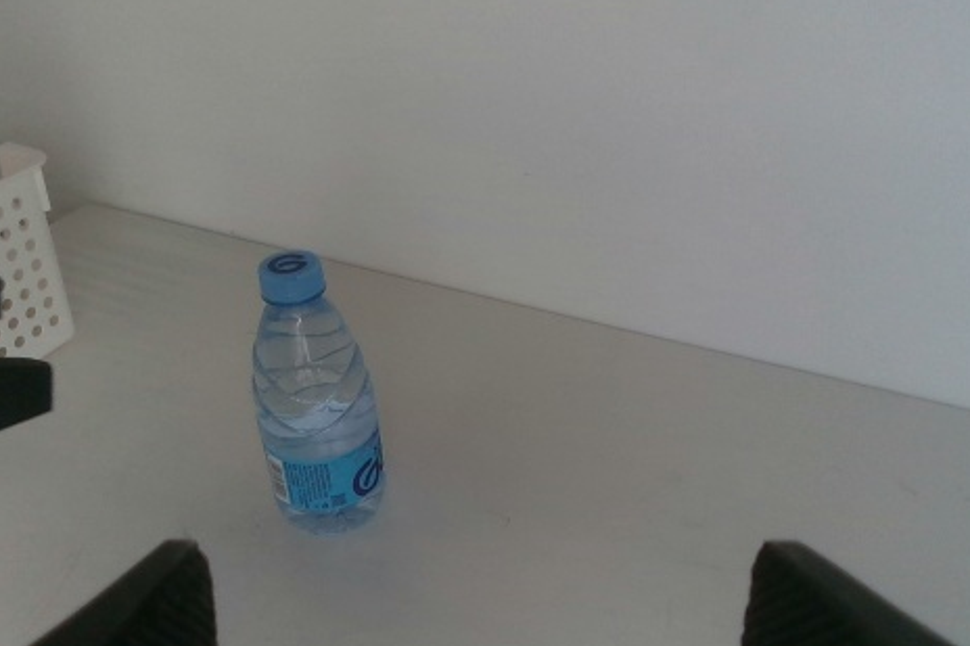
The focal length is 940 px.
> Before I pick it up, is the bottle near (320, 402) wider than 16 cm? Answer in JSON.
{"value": false}
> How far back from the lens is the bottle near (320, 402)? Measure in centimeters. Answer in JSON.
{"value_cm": 48.3}
